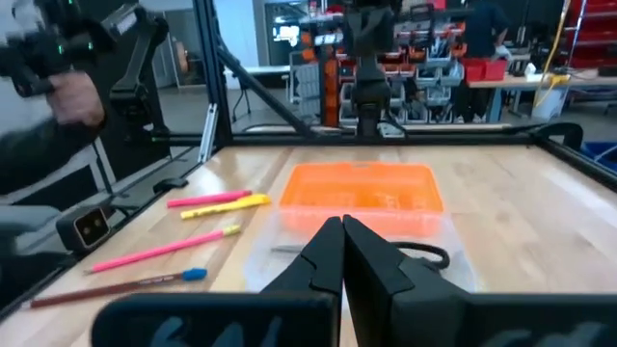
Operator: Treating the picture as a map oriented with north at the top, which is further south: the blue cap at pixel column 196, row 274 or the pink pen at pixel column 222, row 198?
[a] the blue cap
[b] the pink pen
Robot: a
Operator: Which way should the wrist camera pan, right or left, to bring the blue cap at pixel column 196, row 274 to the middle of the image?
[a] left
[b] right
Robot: a
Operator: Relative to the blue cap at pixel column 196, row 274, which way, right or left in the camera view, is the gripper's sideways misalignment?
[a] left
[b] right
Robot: b
